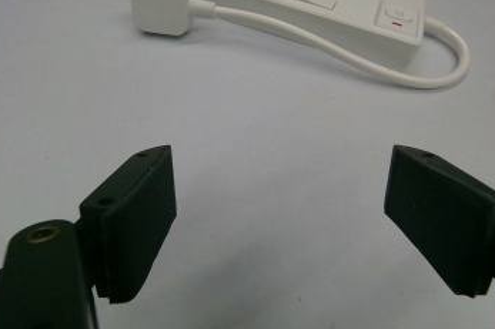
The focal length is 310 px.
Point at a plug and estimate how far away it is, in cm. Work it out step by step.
Position in the image: (161, 13)
Endpoints: (133, 13), (189, 13)
Size in the image = 189 - 133 = 56 px
True size ~ 3.6 cm
Depth = focal length * true size / size in the image = 310 * 3.6 / 56 = 19.9 cm
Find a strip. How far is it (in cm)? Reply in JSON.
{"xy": [344, 13], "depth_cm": 20.8}
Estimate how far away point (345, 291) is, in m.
0.128
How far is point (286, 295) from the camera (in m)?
0.125
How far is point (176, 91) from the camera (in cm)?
18.4
